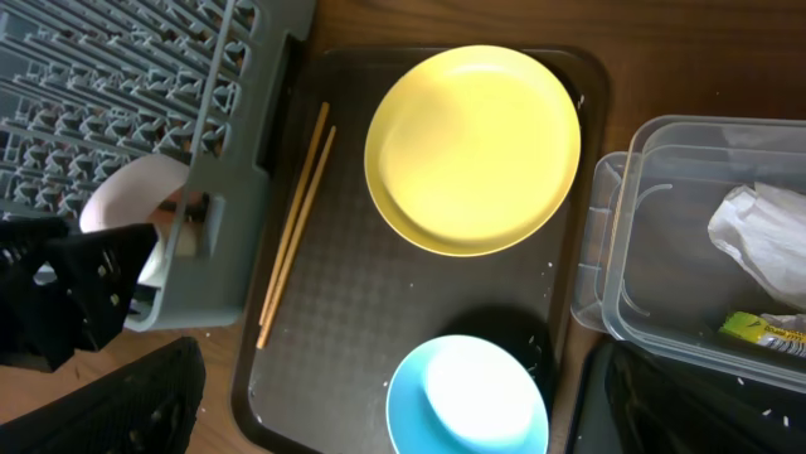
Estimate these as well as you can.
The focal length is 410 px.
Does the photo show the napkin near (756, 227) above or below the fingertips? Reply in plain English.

The napkin near (756, 227) appears above the fingertips in the photo.

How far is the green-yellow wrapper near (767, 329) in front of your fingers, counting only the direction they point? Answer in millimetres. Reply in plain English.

Looking down the gripper's axis, the fingertips are behind the green-yellow wrapper near (767, 329) by 139 mm.

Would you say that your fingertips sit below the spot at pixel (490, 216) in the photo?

Yes.

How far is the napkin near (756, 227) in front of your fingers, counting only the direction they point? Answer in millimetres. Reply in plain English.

Looking down the gripper's axis, the fingertips are behind the napkin near (756, 227) by 179 mm.

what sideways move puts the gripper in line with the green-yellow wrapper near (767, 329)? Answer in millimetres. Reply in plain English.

The side offset from the fingertips to the green-yellow wrapper near (767, 329) works out to 236 mm to the right.

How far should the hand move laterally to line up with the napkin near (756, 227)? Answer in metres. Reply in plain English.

The side offset from the fingertips to the napkin near (756, 227) works out to 0.241 m to the right.

